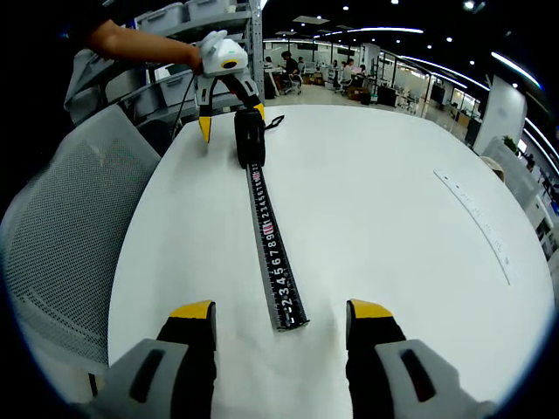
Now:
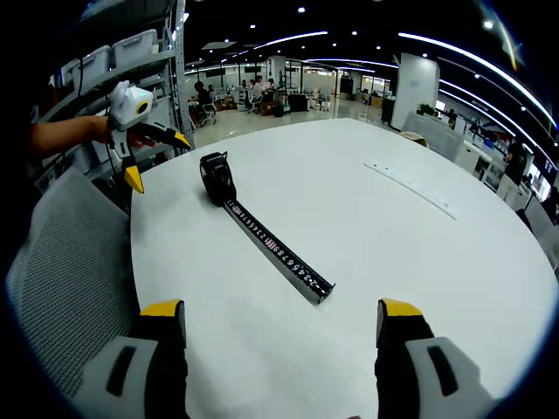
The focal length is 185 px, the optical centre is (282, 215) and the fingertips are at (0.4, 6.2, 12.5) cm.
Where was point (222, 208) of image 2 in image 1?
[244, 170]
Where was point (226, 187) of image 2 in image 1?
[254, 147]
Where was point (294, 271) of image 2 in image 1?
[274, 275]
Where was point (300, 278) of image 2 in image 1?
[273, 286]
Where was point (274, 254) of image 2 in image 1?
[264, 243]
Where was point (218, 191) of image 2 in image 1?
[244, 151]
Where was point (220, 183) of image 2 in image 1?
[247, 142]
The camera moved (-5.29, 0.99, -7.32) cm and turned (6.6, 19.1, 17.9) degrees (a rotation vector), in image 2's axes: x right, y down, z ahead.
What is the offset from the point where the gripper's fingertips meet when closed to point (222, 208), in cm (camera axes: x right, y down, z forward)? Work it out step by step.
In image 1: (244, 170)
Lens distortion: small
Without the rotation = (244, 170) rotated by (-6.6, -19.1, -17.9) degrees = (164, 213)
Parallax in x = 164 - 222 = -58 px
Pixels from centre = 164 - 282 = -118 px
Depth = (focal length × move right - pixels from centre × move ahead) / parallax = (185 × (-5.29) - (-118) × (-7.32)) / (-58) = (-978.65 - 863.76) / (-58) = -1842.41 / (-58) = 31.8 cm
Right of the camera ≈ -10.8 cm
Down from the camera ≈ -1.4 cm
Offset = (right, down, depth) - fingertips = (-10.8, -1.4, 31.8) - (0.4, 6.2, 12.5) = (-11.2, -7.6, 19.3) cm
Between the fingers? no
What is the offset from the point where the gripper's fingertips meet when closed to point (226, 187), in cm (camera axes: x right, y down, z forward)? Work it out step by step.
In image 1: (254, 147)
Lens distortion: small
Without the rotation = (254, 147) rotated by (-6.6, -19.1, -17.9) degrees = (169, 186)
Parallax in x = 169 - 226 = -57 px
Pixels from centre = 169 - 282 = -113 px
Depth = (focal length × move right - pixels from centre × move ahead) / parallax = (185 × (-5.29) - (-113) × (-7.32)) / (-57) = (-978.65 - 827.16) / (-57) = -1805.81 / (-57) = 31.7 cm
Right of the camera ≈ -10.1 cm
Down from the camera ≈ -5.2 cm
Offset = (right, down, depth) - fingertips = (-10.1, -5.2, 31.7) - (0.4, 6.2, 12.5) = (-10.5, -11.4, 19.2) cm
Between the fingers? no
